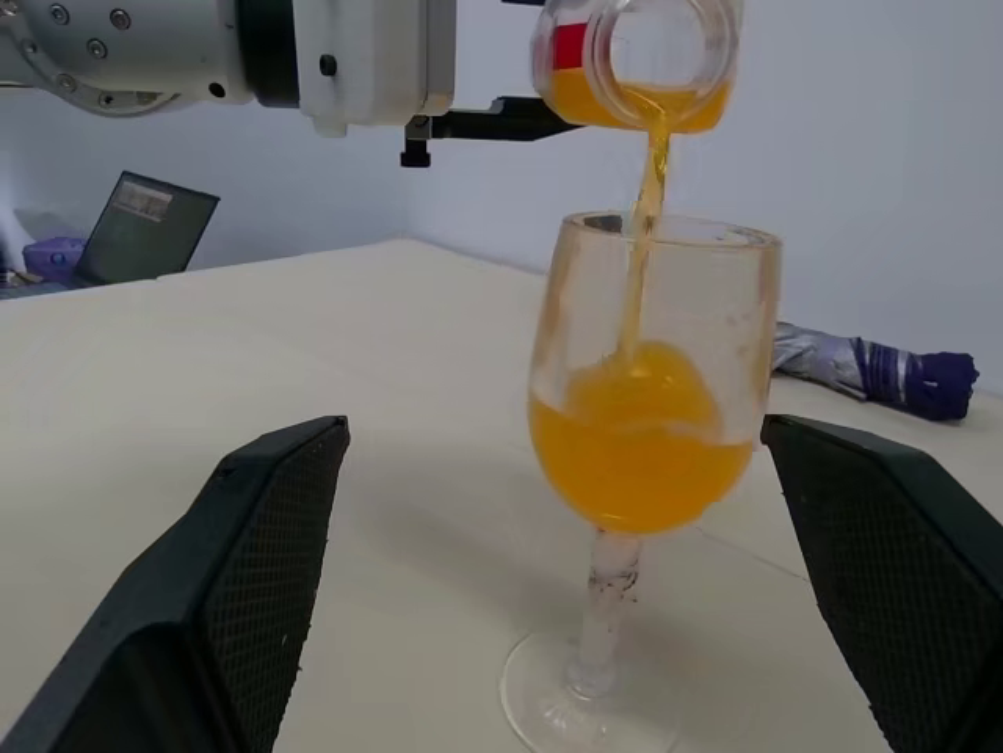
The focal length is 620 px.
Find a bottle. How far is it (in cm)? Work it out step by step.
Position in the image: (618, 63)
Endpoints: (533, 66), (734, 66)
Apparent size = 734 - 533 = 201 px
True size: about 6.7 cm
Distance = focal length * true size / apparent size = 620 * 6.7 / 201 = 20.7 cm
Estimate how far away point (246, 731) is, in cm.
6.4
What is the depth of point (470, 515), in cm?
33.1
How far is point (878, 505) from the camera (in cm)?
7.4
